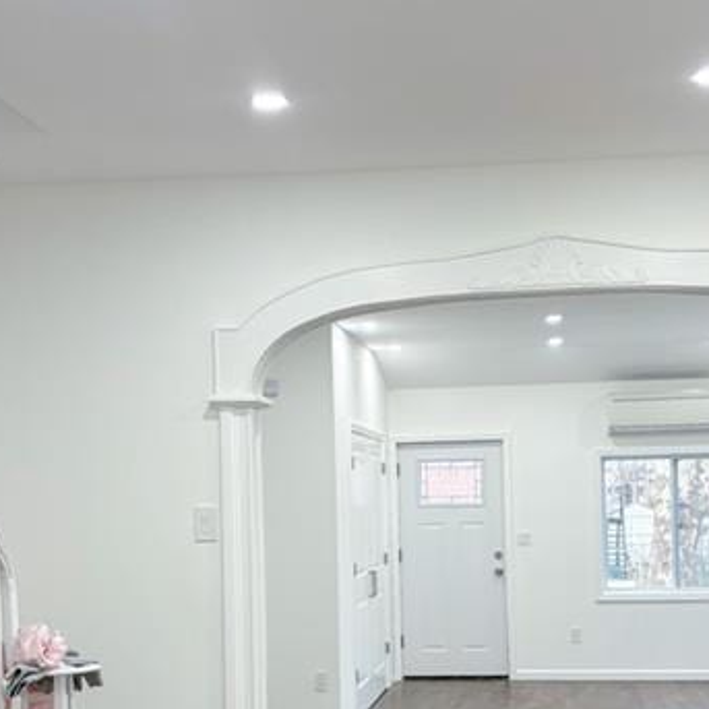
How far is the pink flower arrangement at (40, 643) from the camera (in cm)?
286.9
